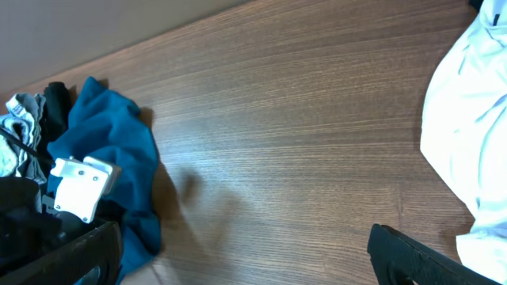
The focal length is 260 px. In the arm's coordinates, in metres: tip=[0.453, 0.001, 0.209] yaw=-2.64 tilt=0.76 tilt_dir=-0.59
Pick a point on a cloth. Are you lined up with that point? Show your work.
Cloth: pixel (463, 135)
Where the gripper would land, going straight down: (330, 212)
Error right in the image ≈ 0.131 m
Error up in the image ≈ 0.074 m
Image right, in the arm's axes = (cos(yaw), sin(yaw)) = (cos(-2.64), sin(-2.64)) = (-0.877, -0.481)
Image up, in the arm's axes = (-sin(yaw), cos(yaw)) = (0.481, -0.877)
Move = error right × image right + error up × image up = 0.131 × (-0.877, -0.481) + 0.074 × (0.481, -0.877) = (-0.079, -0.128) m
Target = tip + move = (0.453, 0.001) + (-0.079, -0.128) = (0.374, -0.127) m
Distance to move = √((-0.079)² + (-0.128)²) = 0.150 m
Lined up (within 0.02 m)? 0.150 ≥ 0.02, so no
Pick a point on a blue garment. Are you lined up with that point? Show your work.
Blue garment: pixel (108, 135)
Where the gripper would land, going straight down: (330, 212)
Error right in the image ≈ -0.368 m
Error up in the image ≈ 0.123 m
Image right, in the arm's axes = (cos(yaw), sin(yaw)) = (cos(-2.64), sin(-2.64)) = (-0.877, -0.481)
Image up, in the arm's axes = (-sin(yaw), cos(yaw)) = (0.481, -0.877)
Move = error right × image right + error up × image up = -0.368 × (-0.877, -0.481) + 0.123 × (0.481, -0.877) = (0.382, 0.069) m
Target = tip + move = (0.453, 0.001) + (0.382, 0.069) = (0.835, 0.070) m
Distance to move = √(0.382² + 0.069²) = 0.388 m
Lined up (within 0.02 m)? 0.388 ≥ 0.02, so no
